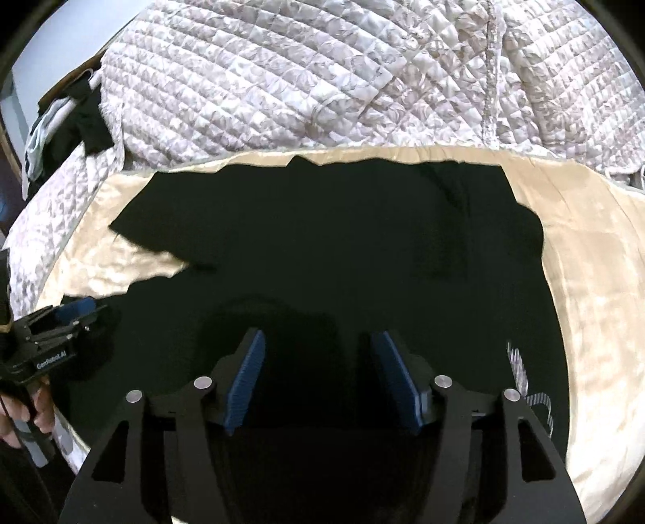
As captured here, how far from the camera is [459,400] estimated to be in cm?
6.1

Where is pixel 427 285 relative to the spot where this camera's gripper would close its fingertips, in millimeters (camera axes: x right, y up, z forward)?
(72, 26, 31)

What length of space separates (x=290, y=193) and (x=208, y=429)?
0.25 m

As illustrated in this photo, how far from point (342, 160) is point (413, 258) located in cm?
19.2

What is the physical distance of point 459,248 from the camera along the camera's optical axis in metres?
0.17

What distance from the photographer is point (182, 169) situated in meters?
0.40

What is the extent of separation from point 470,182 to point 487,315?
15.0cm

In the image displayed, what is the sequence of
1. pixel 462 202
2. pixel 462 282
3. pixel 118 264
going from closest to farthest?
pixel 462 282 < pixel 462 202 < pixel 118 264

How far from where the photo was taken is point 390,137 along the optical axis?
1.144 feet

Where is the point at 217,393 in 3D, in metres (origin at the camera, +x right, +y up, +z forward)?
(-0.035, -0.041, 0.070)

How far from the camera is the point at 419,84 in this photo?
0.27 meters

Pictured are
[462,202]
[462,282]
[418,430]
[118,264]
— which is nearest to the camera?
[418,430]

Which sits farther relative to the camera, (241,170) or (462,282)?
(241,170)

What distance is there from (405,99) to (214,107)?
1.065 feet

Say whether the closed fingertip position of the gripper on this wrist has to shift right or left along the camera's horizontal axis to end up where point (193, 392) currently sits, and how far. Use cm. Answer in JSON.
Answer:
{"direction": "left", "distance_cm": 4.3}

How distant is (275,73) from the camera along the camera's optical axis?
11.83 inches

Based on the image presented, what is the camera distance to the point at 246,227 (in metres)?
0.24

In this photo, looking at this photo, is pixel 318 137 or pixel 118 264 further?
pixel 318 137

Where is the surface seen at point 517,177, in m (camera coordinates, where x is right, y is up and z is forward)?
(0.243, 0.115, 0.219)

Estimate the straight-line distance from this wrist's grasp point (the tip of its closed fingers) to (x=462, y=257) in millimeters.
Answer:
123

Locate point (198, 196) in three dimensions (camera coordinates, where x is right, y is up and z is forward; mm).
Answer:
(-171, 104, 306)

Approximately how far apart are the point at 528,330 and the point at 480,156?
0.829ft

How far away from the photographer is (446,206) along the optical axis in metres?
0.20

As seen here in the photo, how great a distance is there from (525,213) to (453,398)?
21.4cm

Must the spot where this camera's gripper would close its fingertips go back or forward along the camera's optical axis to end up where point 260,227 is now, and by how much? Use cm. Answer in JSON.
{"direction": "forward", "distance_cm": 10.9}

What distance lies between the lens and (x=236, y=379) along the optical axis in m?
0.08

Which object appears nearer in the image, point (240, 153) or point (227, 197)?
point (227, 197)
